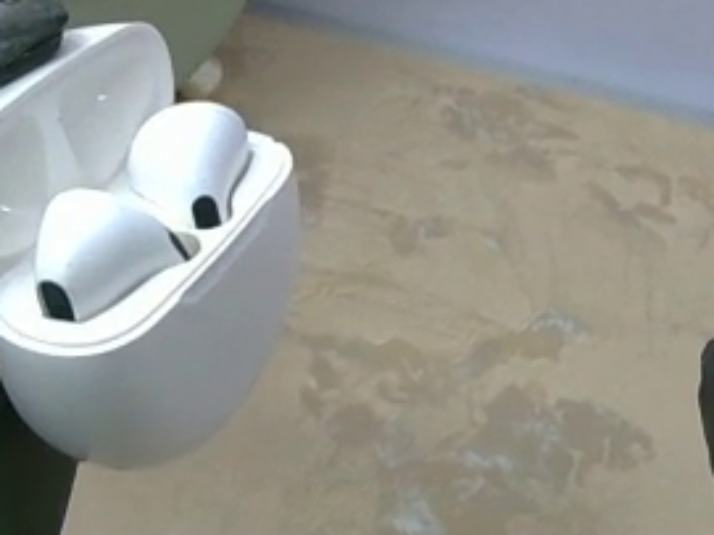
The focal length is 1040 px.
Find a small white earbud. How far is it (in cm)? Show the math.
Pixel: (185, 167)
Endpoints: (132, 141), (240, 177)
Apparent span = sqrt((240 - 132)^2 + (177 - 141)^2) = 114 px
True span ≈ 1.4 cm
Depth = focal length * true span / apparent span = 1040 * 1.4 / 114 = 12.8 cm
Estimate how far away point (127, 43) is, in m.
0.13
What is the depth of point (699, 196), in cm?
45.5
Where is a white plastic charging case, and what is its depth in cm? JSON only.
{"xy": [133, 386], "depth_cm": 11.3}
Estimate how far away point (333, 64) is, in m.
0.51
